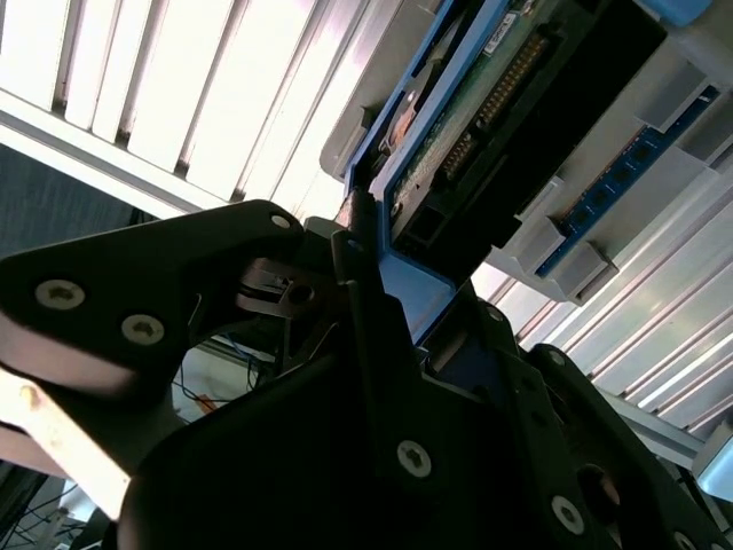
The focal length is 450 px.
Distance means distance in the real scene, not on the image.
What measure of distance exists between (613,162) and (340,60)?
0.173 m

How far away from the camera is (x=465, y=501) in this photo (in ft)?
0.224

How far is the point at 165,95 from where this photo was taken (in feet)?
0.893

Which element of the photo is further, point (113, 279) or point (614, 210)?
point (614, 210)

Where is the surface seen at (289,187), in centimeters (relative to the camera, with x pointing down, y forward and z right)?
(-5.6, 30.1, -5.0)

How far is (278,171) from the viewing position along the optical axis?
11.61 inches

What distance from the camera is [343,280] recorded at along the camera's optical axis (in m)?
0.098

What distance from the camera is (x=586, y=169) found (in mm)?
276

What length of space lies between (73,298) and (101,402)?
16 mm

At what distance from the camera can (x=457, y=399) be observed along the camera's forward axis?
0.288 feet

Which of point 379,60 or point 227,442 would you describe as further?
point 379,60

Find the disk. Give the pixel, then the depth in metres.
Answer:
[493,115], 0.104 metres

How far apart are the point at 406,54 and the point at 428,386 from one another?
21.6cm

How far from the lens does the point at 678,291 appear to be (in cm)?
33.0

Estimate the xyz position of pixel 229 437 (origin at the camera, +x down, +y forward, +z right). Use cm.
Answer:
(2.3, 6.2, -1.9)

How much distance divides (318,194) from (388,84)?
0.084 m

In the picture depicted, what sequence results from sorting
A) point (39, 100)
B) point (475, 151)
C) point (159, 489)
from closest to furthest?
point (159, 489)
point (475, 151)
point (39, 100)

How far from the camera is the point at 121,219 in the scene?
1.258 m
